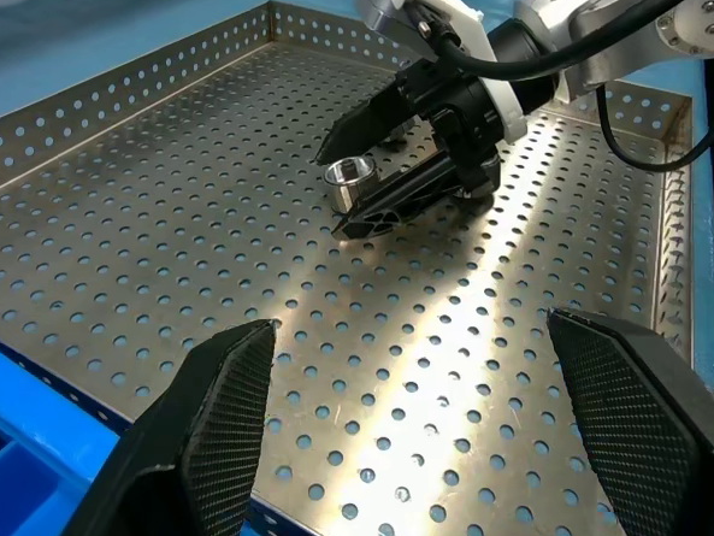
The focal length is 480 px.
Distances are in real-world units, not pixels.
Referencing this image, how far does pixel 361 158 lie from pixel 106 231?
158mm

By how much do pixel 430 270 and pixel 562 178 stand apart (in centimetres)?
13.9

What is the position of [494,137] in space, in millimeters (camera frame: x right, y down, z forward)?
(73, -69, 251)

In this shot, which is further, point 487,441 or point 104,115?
point 104,115

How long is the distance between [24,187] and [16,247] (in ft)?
0.190

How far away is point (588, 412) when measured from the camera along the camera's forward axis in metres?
0.089

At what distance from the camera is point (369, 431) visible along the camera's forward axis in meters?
0.208

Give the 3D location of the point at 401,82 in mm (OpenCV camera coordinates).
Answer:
(25, -102, 259)

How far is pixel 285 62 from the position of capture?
0.450 metres

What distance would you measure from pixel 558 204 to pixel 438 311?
5.08 inches

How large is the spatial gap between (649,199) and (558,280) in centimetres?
11.5

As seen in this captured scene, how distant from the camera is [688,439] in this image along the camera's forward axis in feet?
0.200

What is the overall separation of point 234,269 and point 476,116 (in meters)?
0.154

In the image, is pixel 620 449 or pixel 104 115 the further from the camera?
pixel 104 115

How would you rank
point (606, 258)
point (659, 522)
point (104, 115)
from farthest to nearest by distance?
point (104, 115) > point (606, 258) > point (659, 522)

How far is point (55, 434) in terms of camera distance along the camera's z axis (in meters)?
0.132

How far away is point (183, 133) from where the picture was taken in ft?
1.166

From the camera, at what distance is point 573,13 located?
0.763 ft

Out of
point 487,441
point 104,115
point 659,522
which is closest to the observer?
point 659,522

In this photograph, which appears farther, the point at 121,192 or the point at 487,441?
the point at 121,192

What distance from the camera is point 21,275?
0.838 ft

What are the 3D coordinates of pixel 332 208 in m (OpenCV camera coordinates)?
(-0.015, -0.038, 0.305)

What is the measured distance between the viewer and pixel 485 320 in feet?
0.821
